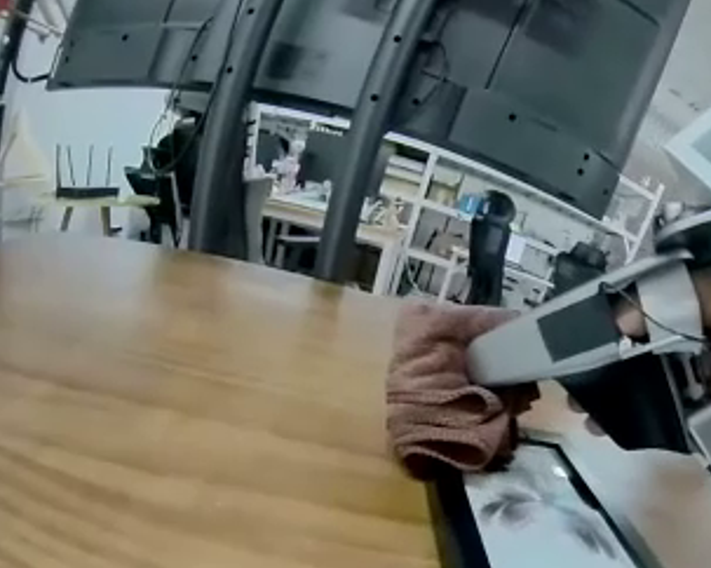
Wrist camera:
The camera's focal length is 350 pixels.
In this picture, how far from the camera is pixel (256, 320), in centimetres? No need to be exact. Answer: Approximately 34cm
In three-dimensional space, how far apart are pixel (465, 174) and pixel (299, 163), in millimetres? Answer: Approximately 1365mm
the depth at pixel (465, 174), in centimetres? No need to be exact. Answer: Approximately 315cm
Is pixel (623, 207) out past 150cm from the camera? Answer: Yes
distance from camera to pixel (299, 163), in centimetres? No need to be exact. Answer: Approximately 301cm
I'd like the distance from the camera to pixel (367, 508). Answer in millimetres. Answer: Approximately 133mm
